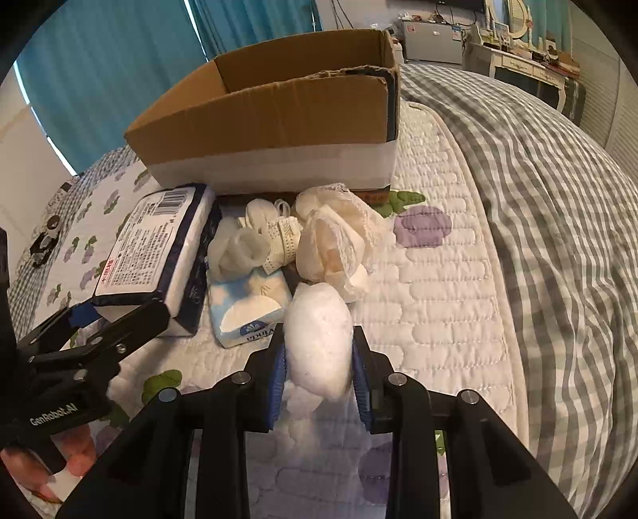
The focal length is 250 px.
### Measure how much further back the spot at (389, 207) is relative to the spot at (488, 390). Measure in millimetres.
89 mm.

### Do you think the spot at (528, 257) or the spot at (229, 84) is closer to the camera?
The spot at (528, 257).

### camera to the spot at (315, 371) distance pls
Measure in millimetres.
89 mm.

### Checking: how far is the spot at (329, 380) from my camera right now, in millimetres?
89 mm.

